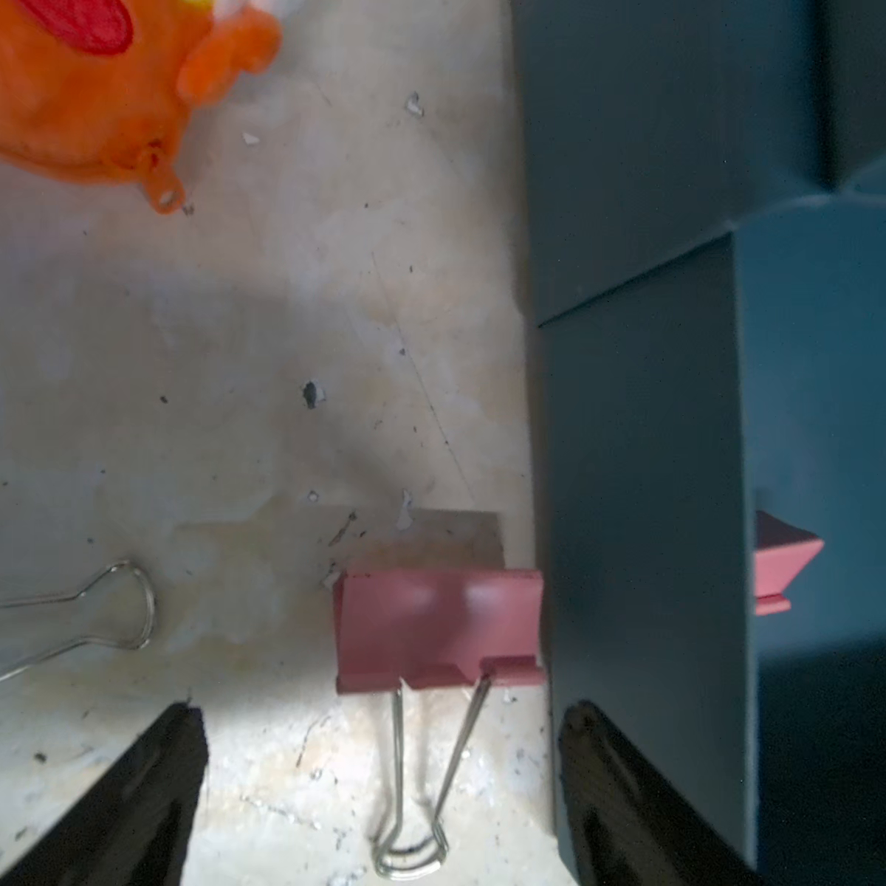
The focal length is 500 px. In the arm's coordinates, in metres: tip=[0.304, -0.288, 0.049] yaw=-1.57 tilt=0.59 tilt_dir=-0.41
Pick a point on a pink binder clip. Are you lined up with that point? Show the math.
Pink binder clip: pixel (438, 629)
Going straight down, the gripper lands at: (371, 686)
Gap right in the image ≈ 0.015 m
Gap up in the image ≈ 0.011 m
Image right, in the arm's axes = (cos(yaw), sin(yaw)) = (cos(-1.57), sin(-1.57)) = (0.001, -1.000)
Image up, in the arm's axes = (-sin(yaw), cos(yaw)) = (1.000, 0.001)
Move = gap right × image right + gap up × image up = 0.015 × (0.001, -1.000) + 0.011 × (1.000, 0.001) = (0.011, -0.015) m
Target = tip + move = (0.304, -0.288) + (0.011, -0.015) = (0.315, -0.303) m
Length of the move = √(0.011² + (-0.015)²) = 0.019 m
Lined up (within 0.02 m)? 0.019 < 0.02, so yes
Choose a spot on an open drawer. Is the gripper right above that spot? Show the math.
Open drawer: pixel (641, 475)
Going straight down, the gripper lands at: (371, 686)
Gap right in the image ≈ 0.052 m
Gap up in the image ≈ 0.045 m
Image right, in the arm's axes = (cos(yaw), sin(yaw)) = (cos(-1.57), sin(-1.57)) = (0.001, -1.000)
Image up, in the arm's axes = (-sin(yaw), cos(yaw)) = (1.000, 0.001)
Move = gap right × image right + gap up × image up = 0.052 × (0.001, -1.000) + 0.045 × (1.000, 0.001) = (0.045, -0.052) m
Target = tip + move = (0.304, -0.288) + (0.045, -0.052) = (0.349, -0.340) m
Length of the move = √(0.045² + (-0.052)²) = 0.069 m
Lined up (within 0.02 m)? 0.069 ≥ 0.02, so no
